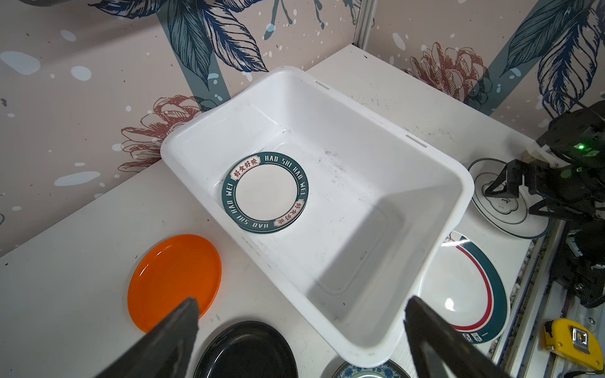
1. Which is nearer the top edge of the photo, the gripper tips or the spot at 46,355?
The gripper tips
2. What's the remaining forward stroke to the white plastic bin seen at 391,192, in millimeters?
~331 mm
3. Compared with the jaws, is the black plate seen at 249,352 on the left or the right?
Left
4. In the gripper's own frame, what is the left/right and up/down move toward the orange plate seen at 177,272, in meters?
0.217 m left; 0.214 m down
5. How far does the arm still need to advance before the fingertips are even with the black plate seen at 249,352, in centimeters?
~12.3 cm
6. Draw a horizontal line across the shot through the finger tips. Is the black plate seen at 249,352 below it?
Yes
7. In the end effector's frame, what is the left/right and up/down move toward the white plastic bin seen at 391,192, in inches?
7.7 in right; 5.0 in down
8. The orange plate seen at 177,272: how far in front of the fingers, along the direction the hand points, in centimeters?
~21.6 cm
